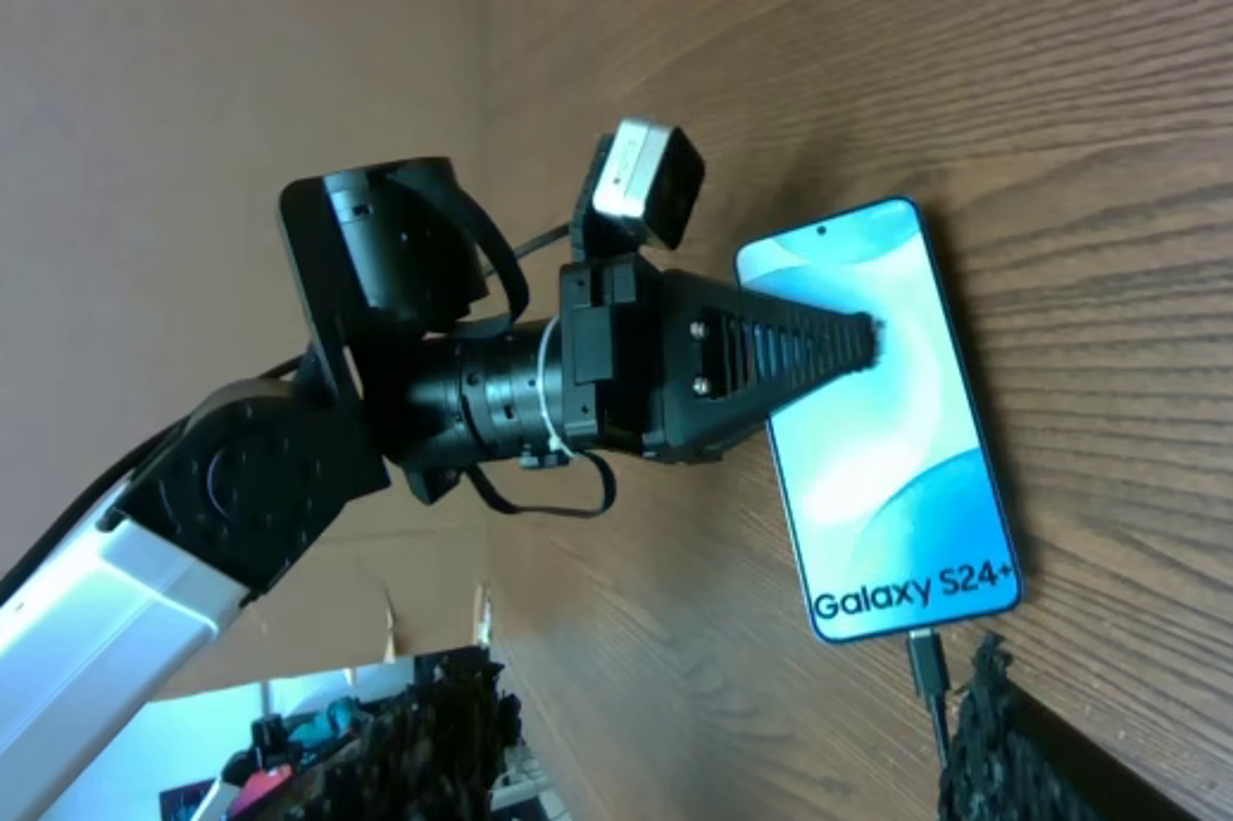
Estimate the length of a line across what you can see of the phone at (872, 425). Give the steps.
True size: about 15.5 cm
Opposite edges: (822, 223), (923, 627)
Size in pixels = sqrt((923 - 822)^2 + (627 - 223)^2) = 416 px
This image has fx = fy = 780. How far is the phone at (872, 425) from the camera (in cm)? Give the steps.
Depth = focal length * true size / size in pixels = 780 * 15.5 / 416 = 29.1 cm
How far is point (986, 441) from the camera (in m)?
0.290
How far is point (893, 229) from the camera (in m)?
0.290
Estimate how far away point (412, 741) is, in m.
0.072
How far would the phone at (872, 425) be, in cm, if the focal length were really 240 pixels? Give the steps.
Depth = focal length * true size / size in pixels = 240 * 15.5 / 416 = 8.9 cm
